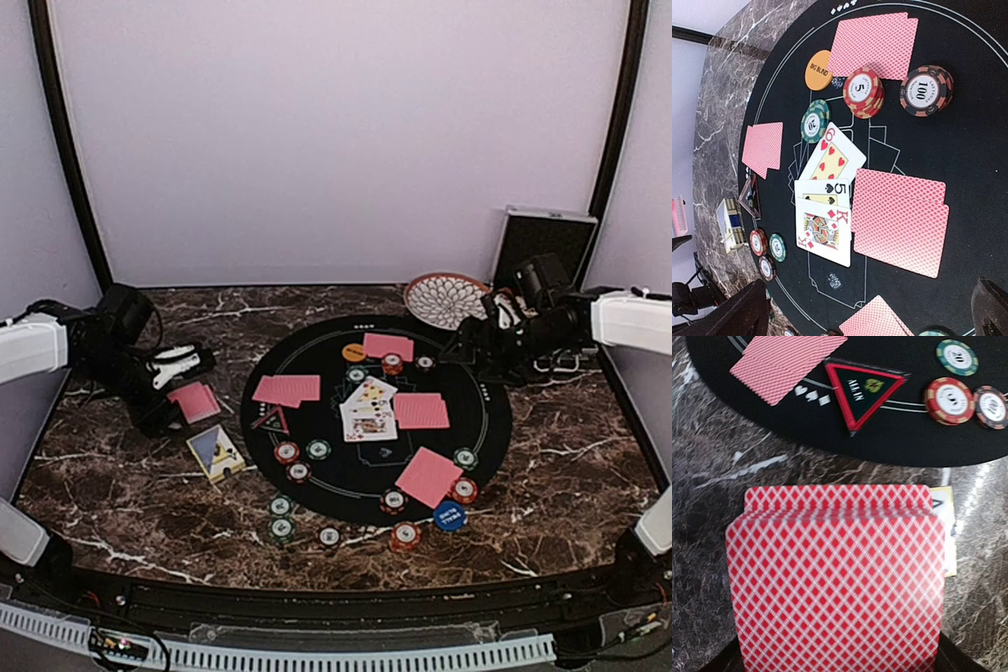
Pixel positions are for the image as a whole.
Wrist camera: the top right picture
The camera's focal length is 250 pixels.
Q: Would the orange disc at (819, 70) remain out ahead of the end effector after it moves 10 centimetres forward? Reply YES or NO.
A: YES.
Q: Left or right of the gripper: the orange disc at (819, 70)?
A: Left.
